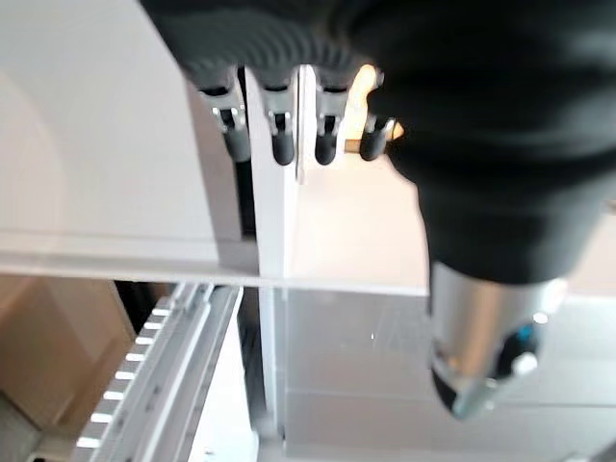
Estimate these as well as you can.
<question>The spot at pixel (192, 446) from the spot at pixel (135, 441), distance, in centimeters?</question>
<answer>Roughly 7.5 cm in a straight line.</answer>
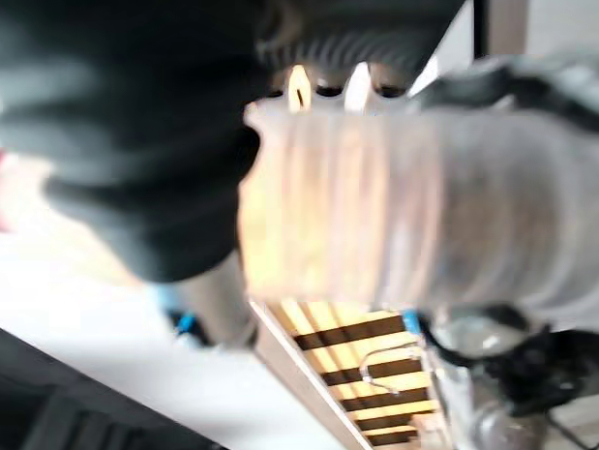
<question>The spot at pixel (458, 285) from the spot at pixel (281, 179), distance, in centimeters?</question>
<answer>Roughly 6.8 cm in a straight line.</answer>
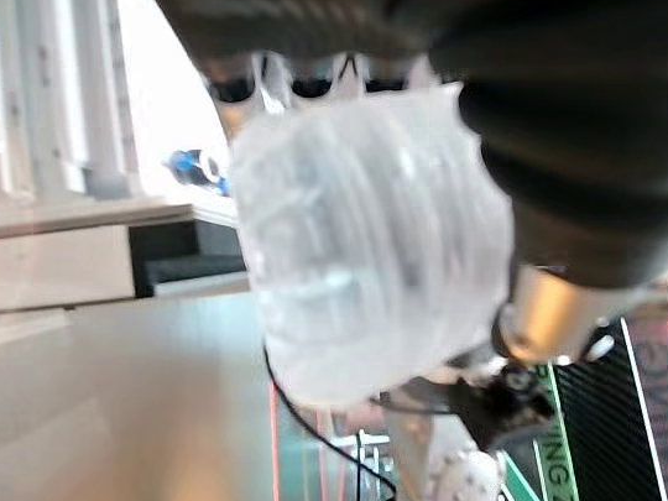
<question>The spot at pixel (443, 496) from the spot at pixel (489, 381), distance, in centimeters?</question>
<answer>Roughly 10.2 cm in a straight line.</answer>
